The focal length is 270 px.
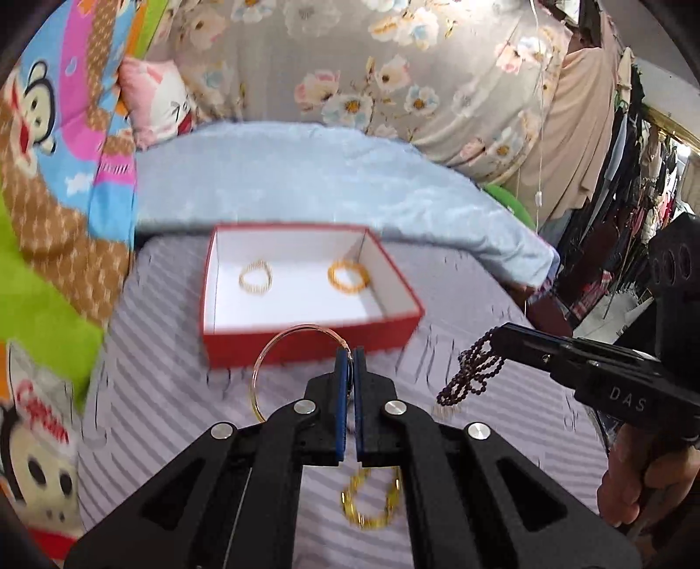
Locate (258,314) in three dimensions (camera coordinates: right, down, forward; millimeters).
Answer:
(-110, 36, 310)

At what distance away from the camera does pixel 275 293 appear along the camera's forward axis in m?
0.34

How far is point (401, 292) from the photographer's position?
324mm

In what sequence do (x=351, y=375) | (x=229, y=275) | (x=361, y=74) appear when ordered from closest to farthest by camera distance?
(x=351, y=375) → (x=229, y=275) → (x=361, y=74)

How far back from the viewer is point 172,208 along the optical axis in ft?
1.22

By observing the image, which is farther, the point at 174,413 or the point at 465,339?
the point at 465,339

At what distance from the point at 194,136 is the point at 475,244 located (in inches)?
37.42

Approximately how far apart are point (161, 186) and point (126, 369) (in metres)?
0.40

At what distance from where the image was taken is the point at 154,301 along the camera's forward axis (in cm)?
27.4

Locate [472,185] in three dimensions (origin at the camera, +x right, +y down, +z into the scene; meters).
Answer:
(0.583, -0.470, 1.126)

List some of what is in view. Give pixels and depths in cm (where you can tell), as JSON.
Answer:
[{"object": "red box", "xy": [306, 346], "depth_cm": 25.5}, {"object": "thin gold bangle", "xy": [280, 346]}, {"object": "yellow bead bracelet", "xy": [372, 499]}, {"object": "light blue quilt", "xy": [306, 175], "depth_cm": 60.6}]

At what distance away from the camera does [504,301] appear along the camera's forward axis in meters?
0.46

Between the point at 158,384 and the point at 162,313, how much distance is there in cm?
9.6

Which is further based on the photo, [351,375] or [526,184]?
[526,184]

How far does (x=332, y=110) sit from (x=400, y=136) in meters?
0.36

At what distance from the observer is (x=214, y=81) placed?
0.74 metres

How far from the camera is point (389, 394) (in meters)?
0.09

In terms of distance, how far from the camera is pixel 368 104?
994 millimetres
